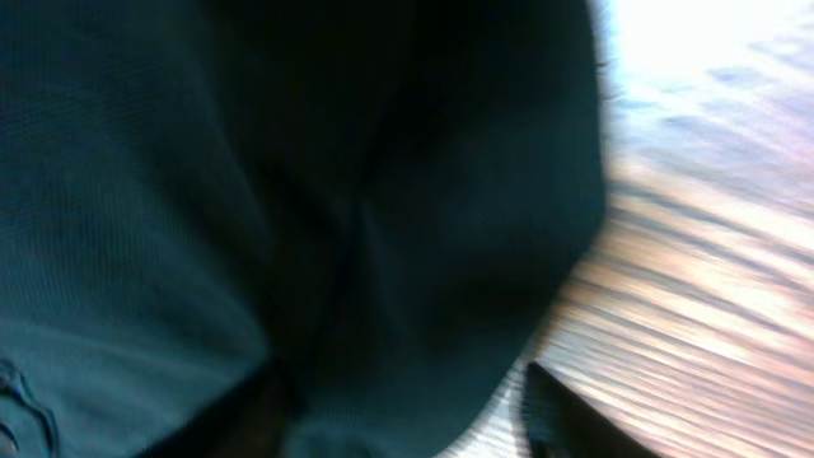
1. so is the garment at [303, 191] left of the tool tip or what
Yes.
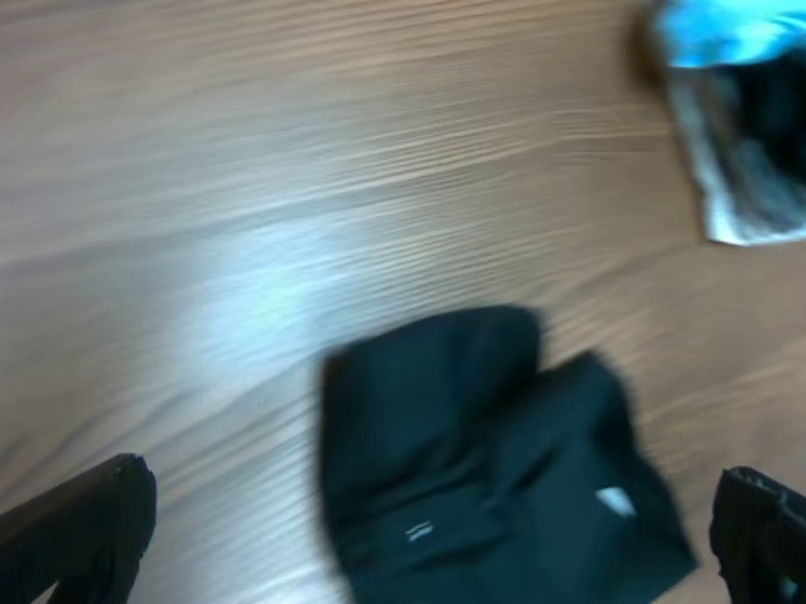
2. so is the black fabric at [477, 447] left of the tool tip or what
No.
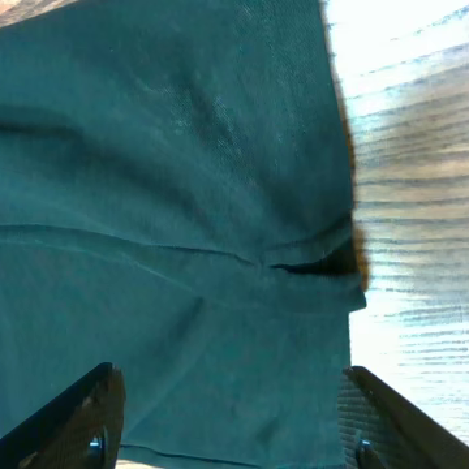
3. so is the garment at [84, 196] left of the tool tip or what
Yes.
